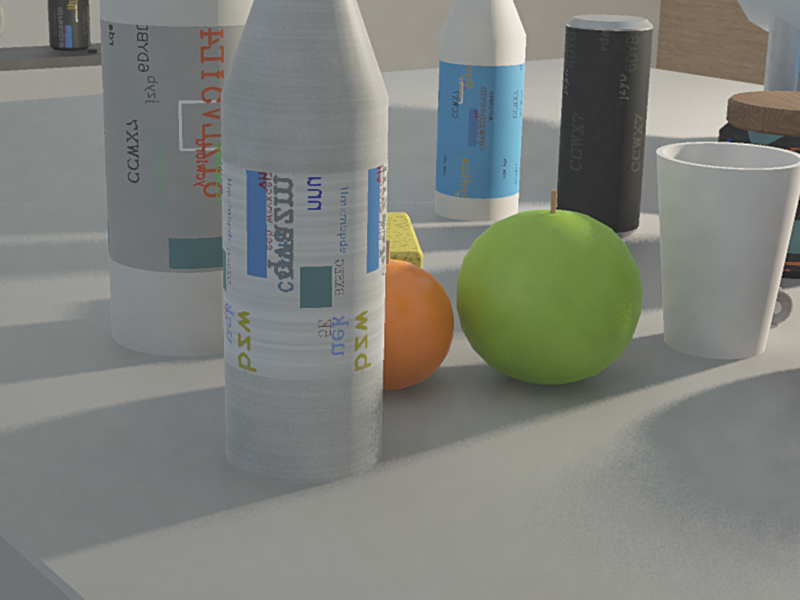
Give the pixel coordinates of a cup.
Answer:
[723, 243]

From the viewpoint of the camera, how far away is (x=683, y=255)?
0.662m

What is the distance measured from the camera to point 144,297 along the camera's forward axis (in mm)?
654

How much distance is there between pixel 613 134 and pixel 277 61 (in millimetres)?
419

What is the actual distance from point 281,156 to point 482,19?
0.439 meters

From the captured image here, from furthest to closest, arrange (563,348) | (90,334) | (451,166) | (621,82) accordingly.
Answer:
(451,166) > (621,82) > (90,334) > (563,348)

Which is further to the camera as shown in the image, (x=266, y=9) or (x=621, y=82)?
(x=621, y=82)

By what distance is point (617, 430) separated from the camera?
58.1cm

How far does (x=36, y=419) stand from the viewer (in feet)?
1.899

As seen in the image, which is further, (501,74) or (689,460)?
(501,74)

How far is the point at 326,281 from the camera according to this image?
50.3 cm

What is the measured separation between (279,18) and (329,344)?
0.378ft

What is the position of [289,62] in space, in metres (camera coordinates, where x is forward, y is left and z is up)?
(0.486, 0.038, 0.081)

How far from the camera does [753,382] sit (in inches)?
25.24

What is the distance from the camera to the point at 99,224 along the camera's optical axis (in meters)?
0.900

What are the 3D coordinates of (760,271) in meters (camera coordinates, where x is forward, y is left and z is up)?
(0.657, -0.166, 0.013)

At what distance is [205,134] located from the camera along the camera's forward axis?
2.070 ft

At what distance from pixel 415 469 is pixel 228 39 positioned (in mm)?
213
